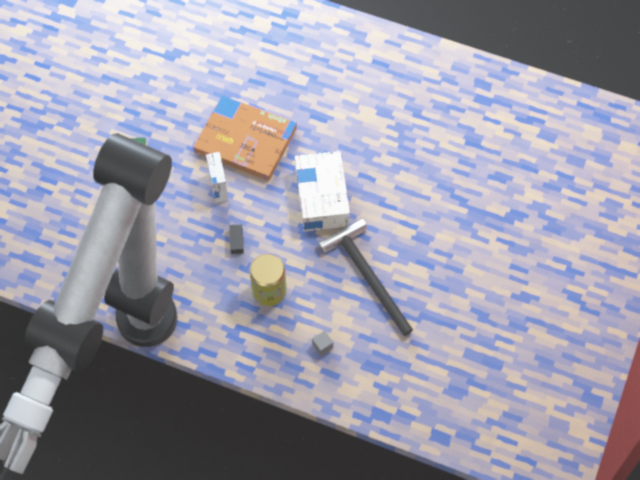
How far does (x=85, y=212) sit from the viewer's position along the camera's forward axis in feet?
9.360

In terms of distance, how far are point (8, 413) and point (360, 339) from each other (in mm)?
769

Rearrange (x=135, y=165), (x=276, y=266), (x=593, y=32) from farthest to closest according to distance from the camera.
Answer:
(x=593, y=32) → (x=276, y=266) → (x=135, y=165)

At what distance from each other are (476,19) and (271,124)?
3.840ft

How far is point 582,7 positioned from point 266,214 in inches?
59.53

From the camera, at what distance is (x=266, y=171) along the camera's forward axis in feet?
9.403

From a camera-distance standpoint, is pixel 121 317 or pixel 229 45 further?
pixel 229 45

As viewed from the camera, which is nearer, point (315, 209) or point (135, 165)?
point (135, 165)

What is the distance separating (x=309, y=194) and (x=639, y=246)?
2.380ft

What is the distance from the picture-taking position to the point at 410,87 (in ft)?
9.819

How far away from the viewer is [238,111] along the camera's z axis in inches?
115.62

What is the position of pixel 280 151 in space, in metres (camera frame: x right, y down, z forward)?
(-0.088, -0.198, 2.889)

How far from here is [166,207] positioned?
2.857 meters

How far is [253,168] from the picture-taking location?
112.99 inches

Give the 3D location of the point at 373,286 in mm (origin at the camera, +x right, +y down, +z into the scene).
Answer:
(114, 99, 2743)

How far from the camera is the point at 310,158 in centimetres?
283.6

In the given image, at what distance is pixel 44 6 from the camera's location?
3.104 meters

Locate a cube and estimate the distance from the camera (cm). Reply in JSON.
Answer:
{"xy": [322, 343], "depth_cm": 267.4}

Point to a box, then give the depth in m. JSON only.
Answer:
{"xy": [322, 191], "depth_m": 2.799}
